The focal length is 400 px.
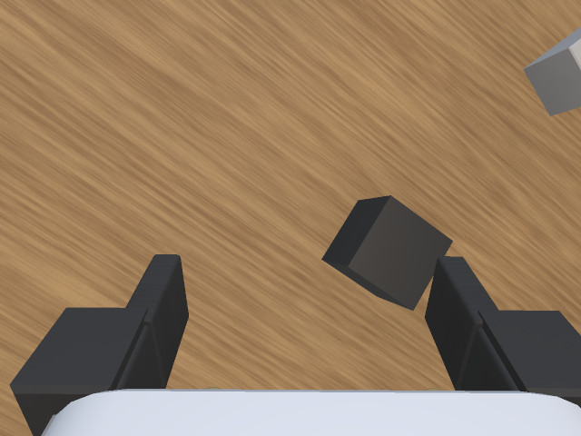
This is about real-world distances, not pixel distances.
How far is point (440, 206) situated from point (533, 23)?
3.76 inches

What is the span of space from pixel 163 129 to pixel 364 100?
79 mm

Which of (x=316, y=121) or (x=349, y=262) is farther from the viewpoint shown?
(x=316, y=121)

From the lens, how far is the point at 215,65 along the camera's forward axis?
0.487ft

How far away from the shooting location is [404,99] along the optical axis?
166 mm

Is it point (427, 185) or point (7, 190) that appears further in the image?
point (427, 185)

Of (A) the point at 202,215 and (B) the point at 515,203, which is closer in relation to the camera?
(A) the point at 202,215

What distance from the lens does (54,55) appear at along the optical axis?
13.6 cm

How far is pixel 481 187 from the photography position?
17.4cm

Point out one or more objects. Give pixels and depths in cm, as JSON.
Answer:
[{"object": "cube", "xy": [388, 250], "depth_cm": 13.3}]

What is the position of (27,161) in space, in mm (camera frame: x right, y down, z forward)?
(-87, -19, 134)

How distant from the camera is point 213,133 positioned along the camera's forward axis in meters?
0.15

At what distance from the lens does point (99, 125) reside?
0.14 metres

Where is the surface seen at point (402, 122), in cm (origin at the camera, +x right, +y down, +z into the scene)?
(4.6, -3.9, 16.6)

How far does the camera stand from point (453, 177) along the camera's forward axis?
0.560 ft

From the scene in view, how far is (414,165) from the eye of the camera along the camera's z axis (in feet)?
0.55

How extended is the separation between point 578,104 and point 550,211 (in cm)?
4.7

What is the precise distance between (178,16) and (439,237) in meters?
0.12
